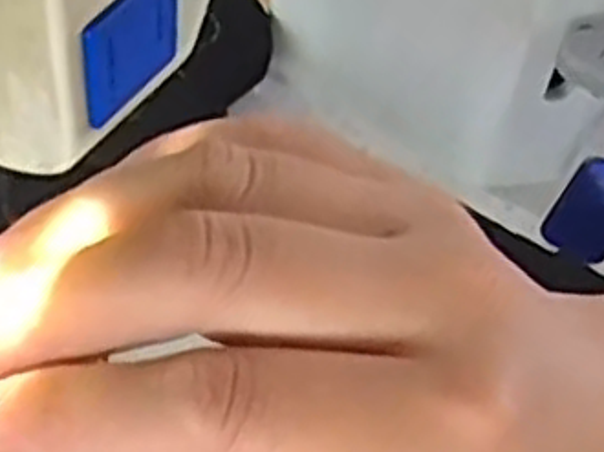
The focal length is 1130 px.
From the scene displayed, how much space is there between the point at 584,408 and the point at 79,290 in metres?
0.097

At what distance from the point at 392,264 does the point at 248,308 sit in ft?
0.083

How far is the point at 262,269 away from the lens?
0.541 feet

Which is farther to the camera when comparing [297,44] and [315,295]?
[297,44]

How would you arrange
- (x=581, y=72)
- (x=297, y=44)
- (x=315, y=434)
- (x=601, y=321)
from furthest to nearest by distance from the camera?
(x=297, y=44), (x=581, y=72), (x=601, y=321), (x=315, y=434)

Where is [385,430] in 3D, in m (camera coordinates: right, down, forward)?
(0.012, 0.030, 0.164)

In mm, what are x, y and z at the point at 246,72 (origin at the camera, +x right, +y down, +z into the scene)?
(-22, -61, 457)

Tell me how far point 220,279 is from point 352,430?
0.029 meters

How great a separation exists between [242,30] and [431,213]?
275mm

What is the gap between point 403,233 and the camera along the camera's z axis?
183 mm

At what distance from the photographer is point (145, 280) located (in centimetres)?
16.3

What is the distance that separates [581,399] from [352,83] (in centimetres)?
26.1

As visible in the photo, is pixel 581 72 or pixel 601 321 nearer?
pixel 601 321

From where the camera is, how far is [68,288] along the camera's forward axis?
0.550ft

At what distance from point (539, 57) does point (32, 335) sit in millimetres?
273

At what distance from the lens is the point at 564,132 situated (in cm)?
43.7

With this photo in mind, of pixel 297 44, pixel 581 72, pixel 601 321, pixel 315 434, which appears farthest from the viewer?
pixel 297 44

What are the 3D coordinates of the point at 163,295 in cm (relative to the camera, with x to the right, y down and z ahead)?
(-2.0, 1.0, 16.3)

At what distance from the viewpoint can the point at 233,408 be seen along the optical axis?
0.160 meters

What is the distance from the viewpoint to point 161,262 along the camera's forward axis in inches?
6.40

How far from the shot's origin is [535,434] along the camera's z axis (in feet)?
0.589

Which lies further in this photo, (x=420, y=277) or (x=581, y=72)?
(x=581, y=72)

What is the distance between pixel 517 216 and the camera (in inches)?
17.88
